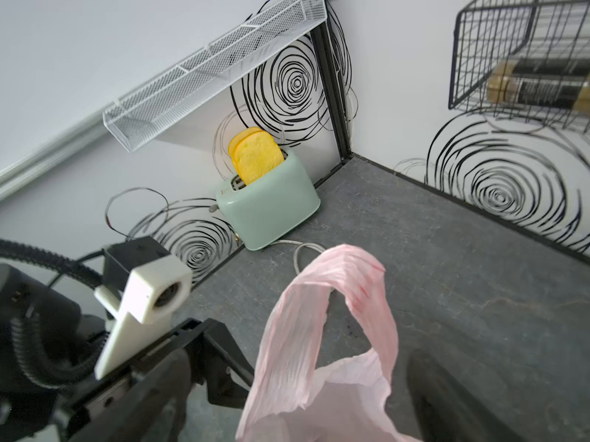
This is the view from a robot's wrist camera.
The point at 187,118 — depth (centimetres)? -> 53.5 cm.
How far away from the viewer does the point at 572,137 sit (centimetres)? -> 35.9 cm.
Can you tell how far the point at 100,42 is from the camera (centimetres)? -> 41.1 cm.
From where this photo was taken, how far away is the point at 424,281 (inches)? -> 18.2 in.
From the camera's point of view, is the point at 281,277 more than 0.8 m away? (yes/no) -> No.
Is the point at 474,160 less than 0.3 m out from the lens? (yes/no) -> No.
